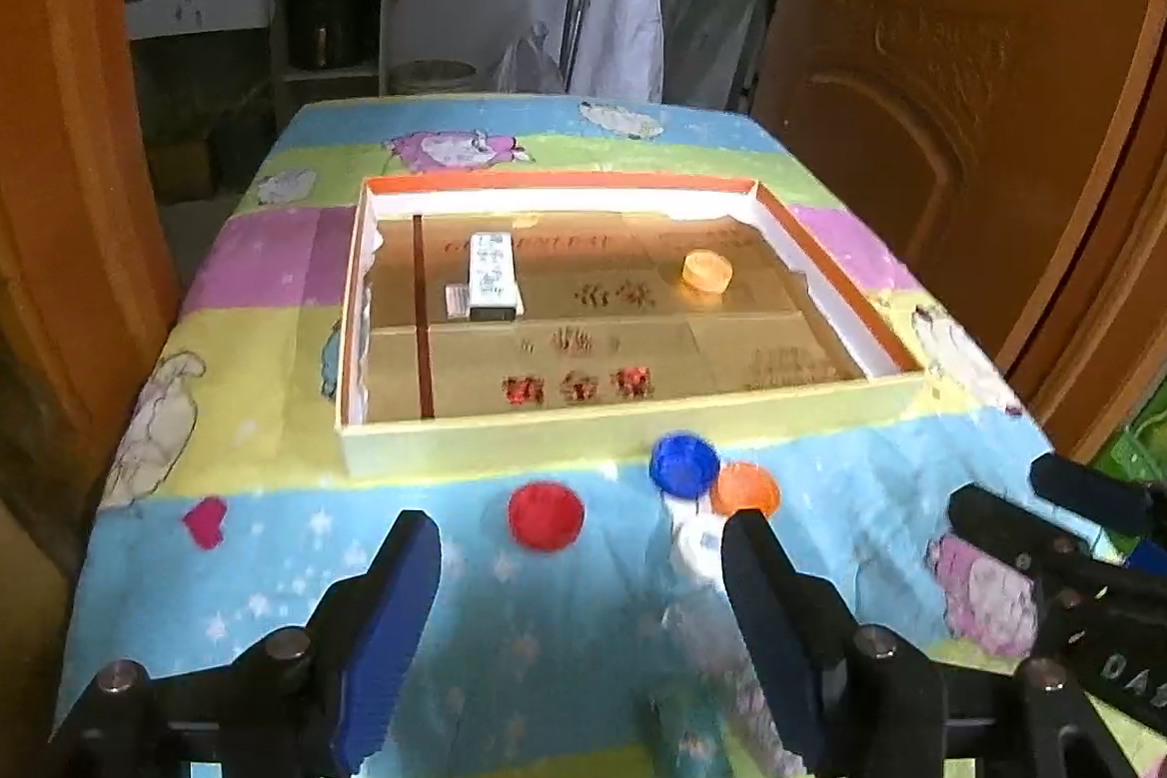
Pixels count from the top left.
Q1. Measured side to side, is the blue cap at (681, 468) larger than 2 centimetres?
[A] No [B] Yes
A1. [B]

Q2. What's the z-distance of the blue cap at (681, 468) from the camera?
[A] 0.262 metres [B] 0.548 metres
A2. [A]

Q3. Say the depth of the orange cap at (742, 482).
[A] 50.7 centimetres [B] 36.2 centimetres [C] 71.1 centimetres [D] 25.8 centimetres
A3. [D]

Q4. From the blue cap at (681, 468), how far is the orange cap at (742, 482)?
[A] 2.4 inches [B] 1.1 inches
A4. [B]

